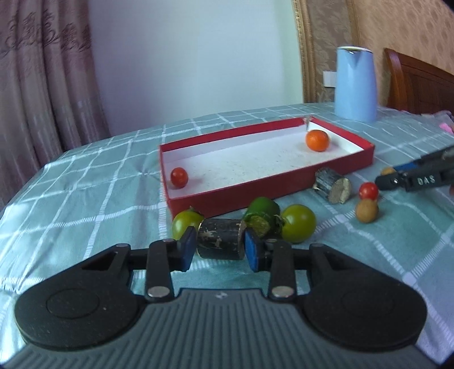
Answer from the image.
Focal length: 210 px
Query: If a robot told to pick up whichever of the blue kettle or the small red tomato at (178, 176) is on the left grabbed the wrong one, which did it grab?
(A) the small red tomato (B) the blue kettle
Result: B
Query: Suppose a radar at the camera lens pinged once. Would the echo off the green cut fruit at (262, 213) arrive before the echo off the small red tomato at (178, 176)?
(A) no (B) yes
Result: B
Query: Would sliding the blue kettle a little leftward in the image bring it nearer to the small red tomato at (178, 176)?
(A) no (B) yes
Result: B
Query: If a grayscale depth render shows close things white and distant things black, which would be whiter, the green cut fruit at (262, 213) or the blue kettle?
(A) the blue kettle (B) the green cut fruit
Result: B
Query: Would a depth camera at this viewpoint give the small red tomato at (178, 176) a lesser depth reading than the blue kettle?
(A) no (B) yes
Result: B
